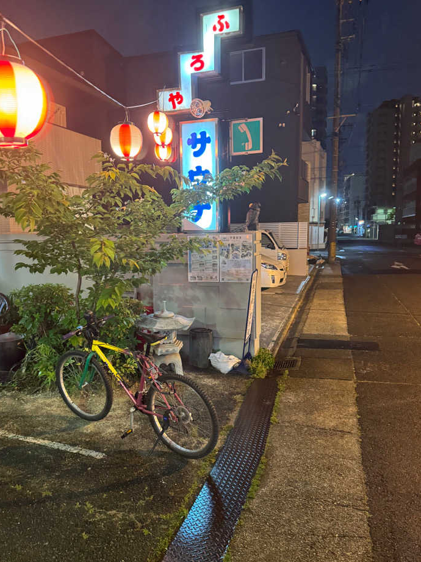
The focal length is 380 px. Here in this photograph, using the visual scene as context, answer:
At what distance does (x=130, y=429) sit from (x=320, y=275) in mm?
16594

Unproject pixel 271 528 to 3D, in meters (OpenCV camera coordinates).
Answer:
(0.47, 1.90, 2.93)

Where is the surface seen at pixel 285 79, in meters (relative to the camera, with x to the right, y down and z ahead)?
(3.72, -10.08, 19.42)

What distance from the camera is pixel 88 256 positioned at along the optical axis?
16.4ft

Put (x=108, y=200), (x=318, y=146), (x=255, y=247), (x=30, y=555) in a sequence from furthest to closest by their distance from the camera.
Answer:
1. (x=318, y=146)
2. (x=255, y=247)
3. (x=108, y=200)
4. (x=30, y=555)

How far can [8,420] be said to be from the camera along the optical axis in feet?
15.1

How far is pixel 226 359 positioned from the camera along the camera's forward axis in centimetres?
628

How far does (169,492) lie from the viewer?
335 centimetres

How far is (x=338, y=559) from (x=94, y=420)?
9.89 ft

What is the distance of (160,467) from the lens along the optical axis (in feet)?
12.2

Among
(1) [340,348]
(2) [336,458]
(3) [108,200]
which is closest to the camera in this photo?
(2) [336,458]

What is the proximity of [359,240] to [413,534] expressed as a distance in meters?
72.8

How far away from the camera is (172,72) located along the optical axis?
2147 centimetres

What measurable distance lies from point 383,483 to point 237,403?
2.10 meters

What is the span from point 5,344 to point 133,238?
10.0 ft

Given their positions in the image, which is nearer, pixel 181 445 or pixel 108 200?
pixel 181 445

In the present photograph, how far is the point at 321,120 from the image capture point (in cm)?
4523

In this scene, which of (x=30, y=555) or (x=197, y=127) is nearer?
(x=30, y=555)

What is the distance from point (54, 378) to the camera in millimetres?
5590

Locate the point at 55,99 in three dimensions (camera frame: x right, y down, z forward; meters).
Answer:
(-7.31, -8.55, 18.04)

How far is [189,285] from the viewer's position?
661 cm

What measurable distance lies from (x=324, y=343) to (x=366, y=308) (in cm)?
400

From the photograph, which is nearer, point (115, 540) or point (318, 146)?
point (115, 540)
